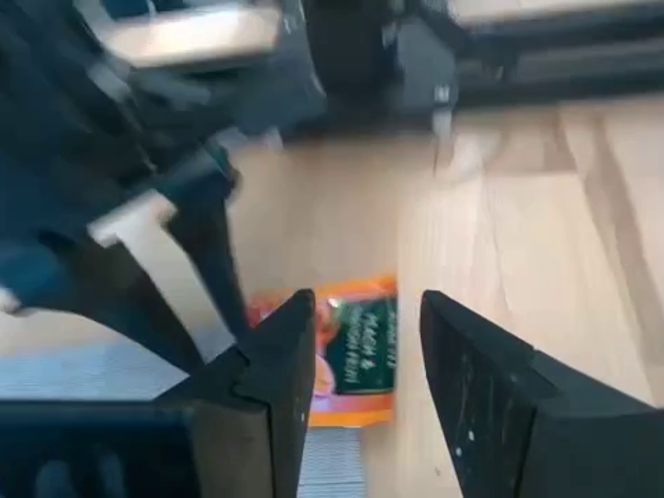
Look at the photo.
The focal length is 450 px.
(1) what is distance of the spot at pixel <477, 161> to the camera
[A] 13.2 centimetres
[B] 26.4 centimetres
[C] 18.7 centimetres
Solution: B
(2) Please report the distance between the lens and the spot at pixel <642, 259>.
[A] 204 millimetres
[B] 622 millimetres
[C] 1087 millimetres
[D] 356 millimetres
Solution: A
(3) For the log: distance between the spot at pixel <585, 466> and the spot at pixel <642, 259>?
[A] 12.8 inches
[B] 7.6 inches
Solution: B
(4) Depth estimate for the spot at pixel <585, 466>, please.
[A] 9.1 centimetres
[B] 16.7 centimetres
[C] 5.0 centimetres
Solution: C
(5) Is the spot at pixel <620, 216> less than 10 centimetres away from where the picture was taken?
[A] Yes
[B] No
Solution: B
